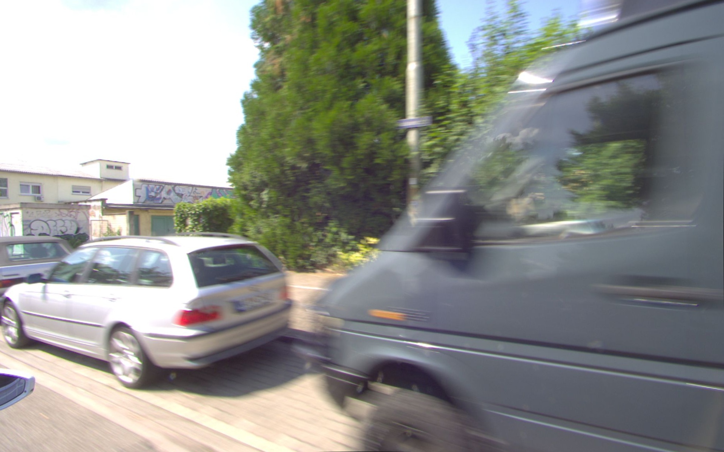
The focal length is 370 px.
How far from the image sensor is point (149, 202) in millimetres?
29752

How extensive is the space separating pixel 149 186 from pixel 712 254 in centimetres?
3419

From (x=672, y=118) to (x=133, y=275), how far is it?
4710mm

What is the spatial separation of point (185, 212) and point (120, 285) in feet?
51.0

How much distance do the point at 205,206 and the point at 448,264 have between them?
17686 millimetres

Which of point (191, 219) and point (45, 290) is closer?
point (45, 290)

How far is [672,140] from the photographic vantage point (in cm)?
244

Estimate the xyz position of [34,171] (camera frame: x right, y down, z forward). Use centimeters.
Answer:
(-3696, -668, 4170)

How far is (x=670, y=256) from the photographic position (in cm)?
130

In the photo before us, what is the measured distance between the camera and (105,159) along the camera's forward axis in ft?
157

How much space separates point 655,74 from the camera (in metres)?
1.31

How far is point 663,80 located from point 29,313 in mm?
6377

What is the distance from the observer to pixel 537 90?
5.18 feet

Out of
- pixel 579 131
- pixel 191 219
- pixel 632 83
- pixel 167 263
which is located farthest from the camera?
pixel 191 219

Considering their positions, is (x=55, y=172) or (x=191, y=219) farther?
(x=55, y=172)

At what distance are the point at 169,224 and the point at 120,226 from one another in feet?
15.9

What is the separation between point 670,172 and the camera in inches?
88.0

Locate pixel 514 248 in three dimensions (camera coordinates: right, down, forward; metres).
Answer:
(0.61, 0.06, 1.50)

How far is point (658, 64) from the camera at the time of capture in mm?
1305

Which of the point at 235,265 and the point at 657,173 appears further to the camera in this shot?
the point at 235,265

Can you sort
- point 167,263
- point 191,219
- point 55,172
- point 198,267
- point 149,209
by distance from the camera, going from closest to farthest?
point 167,263 < point 198,267 < point 191,219 < point 149,209 < point 55,172

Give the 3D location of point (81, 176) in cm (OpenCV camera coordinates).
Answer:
(-3458, -668, 4552)

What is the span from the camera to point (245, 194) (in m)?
12.0
